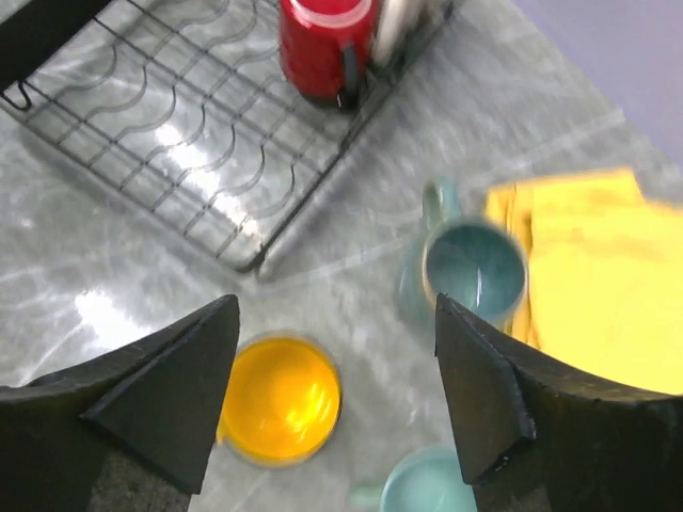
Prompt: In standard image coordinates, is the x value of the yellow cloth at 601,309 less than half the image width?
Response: no

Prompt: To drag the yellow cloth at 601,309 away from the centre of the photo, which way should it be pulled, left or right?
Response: right

